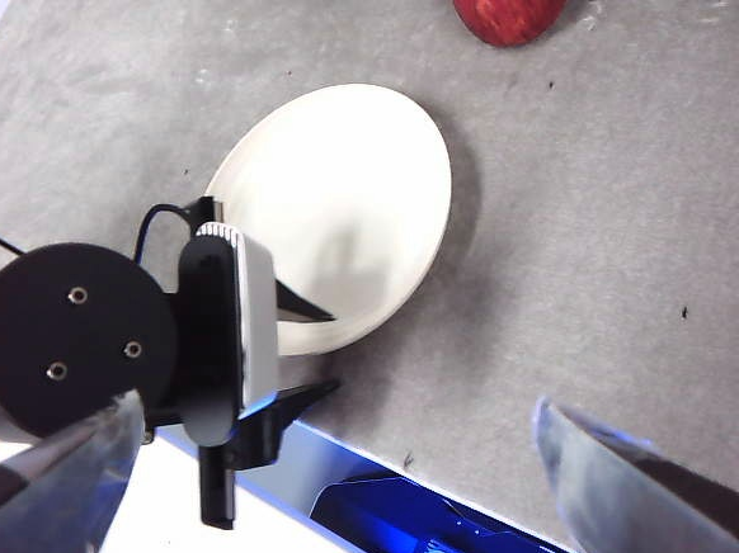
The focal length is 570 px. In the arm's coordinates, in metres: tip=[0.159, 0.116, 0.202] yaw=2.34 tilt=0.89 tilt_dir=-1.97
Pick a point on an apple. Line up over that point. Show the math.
Apple: at (507, 19)
Spot straight below the gripper: (505, 497)
Gap right in the picture ≈ 0.039 m
Gap up in the picture ≈ 0.263 m
Picture right, in the arm's axes = (cos(yaw), sin(yaw)) = (cos(2.34), sin(2.34)) = (-0.696, 0.718)
Picture up, in the arm's axes = (-sin(yaw), cos(yaw)) = (-0.718, -0.696)
Move = gap right · picture right + gap up · picture up = 0.039 · (-0.696, 0.718) + 0.263 · (-0.718, -0.696) = (-0.216, -0.155) m
Goal = tip + move = (0.159, 0.116) + (-0.216, -0.155) = (-0.057, -0.039) m
Length of the move = √((-0.216)² + (-0.155)²) = 0.266 m
Lined up to begin with (within 0.02 m)? 0.266 ≥ 0.02, so no
